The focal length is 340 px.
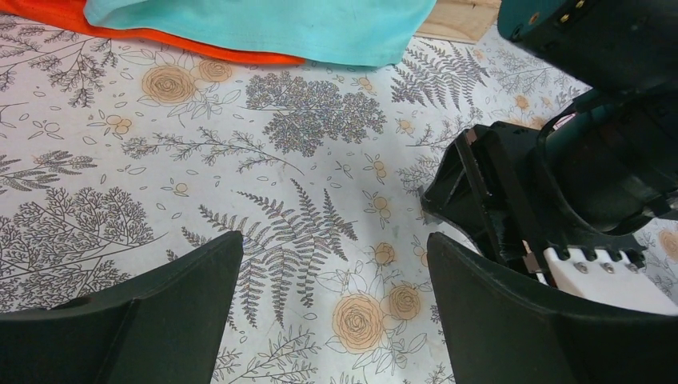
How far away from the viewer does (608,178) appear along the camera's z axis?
0.151m

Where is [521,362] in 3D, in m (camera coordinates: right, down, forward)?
(0.040, 0.036, 0.075)

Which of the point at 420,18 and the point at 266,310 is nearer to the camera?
the point at 266,310

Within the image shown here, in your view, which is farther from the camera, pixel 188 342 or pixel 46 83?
pixel 46 83

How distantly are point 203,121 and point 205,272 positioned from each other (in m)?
0.193

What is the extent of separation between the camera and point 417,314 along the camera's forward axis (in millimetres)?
263

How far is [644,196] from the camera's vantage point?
148 mm

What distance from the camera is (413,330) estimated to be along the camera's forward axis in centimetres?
25.7

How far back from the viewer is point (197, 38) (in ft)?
0.944

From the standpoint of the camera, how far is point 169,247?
0.742 feet

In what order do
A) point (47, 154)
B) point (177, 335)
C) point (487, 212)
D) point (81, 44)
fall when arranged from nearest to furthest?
point (177, 335), point (487, 212), point (47, 154), point (81, 44)

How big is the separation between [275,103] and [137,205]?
13.7cm

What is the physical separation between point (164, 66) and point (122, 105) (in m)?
0.049

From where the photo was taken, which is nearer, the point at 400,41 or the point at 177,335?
the point at 177,335

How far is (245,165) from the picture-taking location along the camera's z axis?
26.7 cm

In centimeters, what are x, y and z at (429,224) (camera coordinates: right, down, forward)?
(7.8, 2.5, 30.0)

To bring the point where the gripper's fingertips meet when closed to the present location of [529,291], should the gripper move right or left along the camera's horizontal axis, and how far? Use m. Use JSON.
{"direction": "right", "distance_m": 0.049}

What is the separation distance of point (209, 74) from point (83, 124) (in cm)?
10.1

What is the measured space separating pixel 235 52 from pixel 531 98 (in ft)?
1.165

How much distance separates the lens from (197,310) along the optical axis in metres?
0.103

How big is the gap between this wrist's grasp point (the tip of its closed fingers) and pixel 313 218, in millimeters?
120

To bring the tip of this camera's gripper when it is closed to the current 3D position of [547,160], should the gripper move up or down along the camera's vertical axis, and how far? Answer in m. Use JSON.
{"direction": "up", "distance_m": 0.037}

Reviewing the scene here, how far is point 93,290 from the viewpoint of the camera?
20.3 cm

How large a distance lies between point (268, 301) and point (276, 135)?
13.3cm

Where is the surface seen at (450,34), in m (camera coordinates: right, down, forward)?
(0.132, -0.194, 0.409)

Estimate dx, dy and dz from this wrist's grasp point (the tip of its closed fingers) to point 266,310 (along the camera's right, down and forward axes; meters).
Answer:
(-0.048, 0.058, 0.081)

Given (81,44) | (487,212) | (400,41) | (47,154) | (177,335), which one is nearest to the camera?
(177,335)
